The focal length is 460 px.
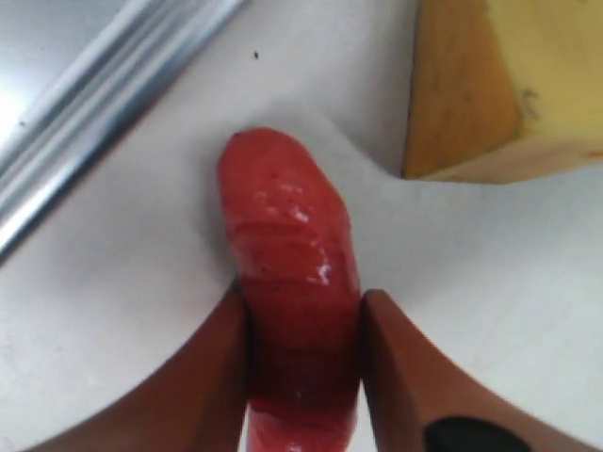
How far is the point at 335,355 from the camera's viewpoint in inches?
3.35

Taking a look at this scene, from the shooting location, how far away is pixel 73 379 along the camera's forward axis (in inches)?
4.48

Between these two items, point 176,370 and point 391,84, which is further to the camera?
point 391,84

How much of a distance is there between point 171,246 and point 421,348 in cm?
6.1

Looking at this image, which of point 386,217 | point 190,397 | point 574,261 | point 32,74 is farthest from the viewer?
point 574,261

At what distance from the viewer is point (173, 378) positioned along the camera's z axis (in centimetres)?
7.6

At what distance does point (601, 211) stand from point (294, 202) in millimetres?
103

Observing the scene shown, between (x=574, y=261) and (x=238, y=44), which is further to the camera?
(x=574, y=261)

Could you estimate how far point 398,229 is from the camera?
125mm

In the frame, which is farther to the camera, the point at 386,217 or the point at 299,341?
the point at 386,217

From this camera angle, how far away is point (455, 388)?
0.07 meters

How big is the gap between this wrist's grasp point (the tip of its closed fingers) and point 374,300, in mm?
22

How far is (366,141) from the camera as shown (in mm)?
115

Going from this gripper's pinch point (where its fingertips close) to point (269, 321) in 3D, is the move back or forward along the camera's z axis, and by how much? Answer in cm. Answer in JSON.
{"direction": "back", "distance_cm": 2.2}

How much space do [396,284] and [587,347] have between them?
0.08m

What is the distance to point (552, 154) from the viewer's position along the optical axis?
86mm

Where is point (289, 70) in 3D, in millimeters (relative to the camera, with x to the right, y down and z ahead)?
(-2, -31, 106)

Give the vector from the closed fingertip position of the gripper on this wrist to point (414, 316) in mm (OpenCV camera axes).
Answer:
(31, 1, 15)

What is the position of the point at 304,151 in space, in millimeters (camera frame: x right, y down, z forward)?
(1, -12, 101)

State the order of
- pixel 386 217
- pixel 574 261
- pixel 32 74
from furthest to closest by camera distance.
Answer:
pixel 574 261 → pixel 386 217 → pixel 32 74

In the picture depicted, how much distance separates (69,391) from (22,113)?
0.219 ft

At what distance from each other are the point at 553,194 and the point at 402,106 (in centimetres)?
5.5

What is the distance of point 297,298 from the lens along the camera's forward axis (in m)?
0.10

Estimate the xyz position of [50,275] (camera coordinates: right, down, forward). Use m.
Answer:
(-0.056, 0.016, 0.105)

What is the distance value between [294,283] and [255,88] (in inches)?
1.75

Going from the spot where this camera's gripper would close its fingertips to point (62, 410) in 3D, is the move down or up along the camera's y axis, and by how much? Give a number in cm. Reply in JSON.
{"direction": "down", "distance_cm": 1.9}

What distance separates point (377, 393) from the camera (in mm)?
73
